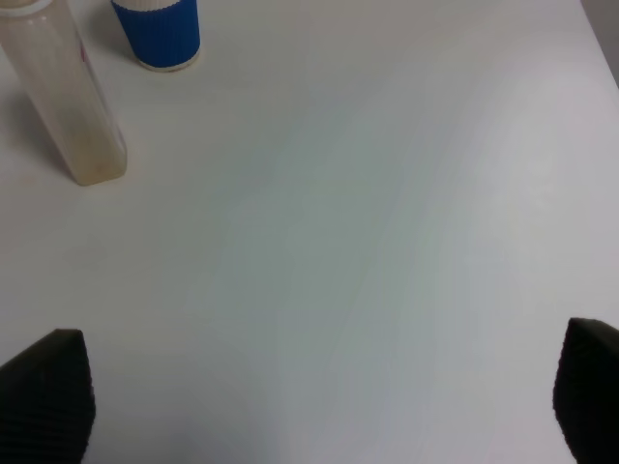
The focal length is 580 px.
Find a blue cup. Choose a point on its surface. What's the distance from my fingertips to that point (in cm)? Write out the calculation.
Where the fingertips would meet: pixel (330, 385), depth ≈ 12.0 cm
Blue cup: pixel (158, 31), depth ≈ 45.9 cm
Forward = object depth − fingertip depth = 45.9 − 12.0 = 33.9 cm
Right of the fingertips ≈ -12.1 cm
Down from the fingertips ≈ -19.0 cm
Distance = √(forward² + right² + down²) = √(33.9² + (-12.1)² + (-19.0)²) = 40.7 cm
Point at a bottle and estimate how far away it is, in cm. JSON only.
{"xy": [73, 97], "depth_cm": 35.6}
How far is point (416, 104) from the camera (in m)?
0.485
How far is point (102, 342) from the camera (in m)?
0.358
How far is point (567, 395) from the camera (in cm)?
12.0
